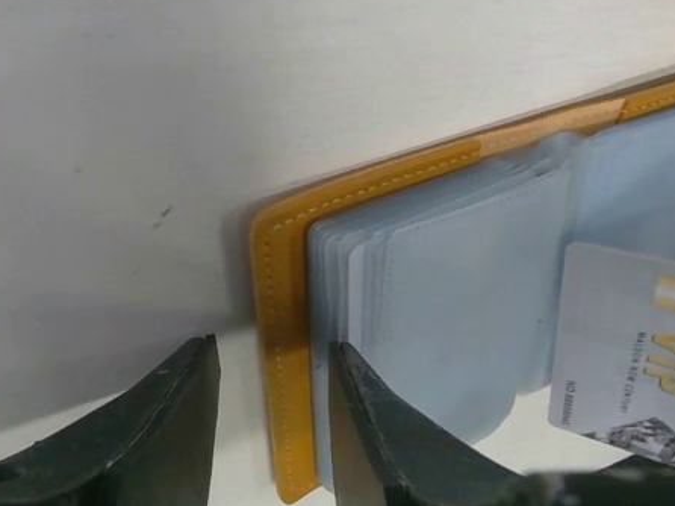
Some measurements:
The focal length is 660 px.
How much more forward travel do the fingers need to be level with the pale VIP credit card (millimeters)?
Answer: 19 millimetres
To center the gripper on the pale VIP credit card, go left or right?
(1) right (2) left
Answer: (1) right
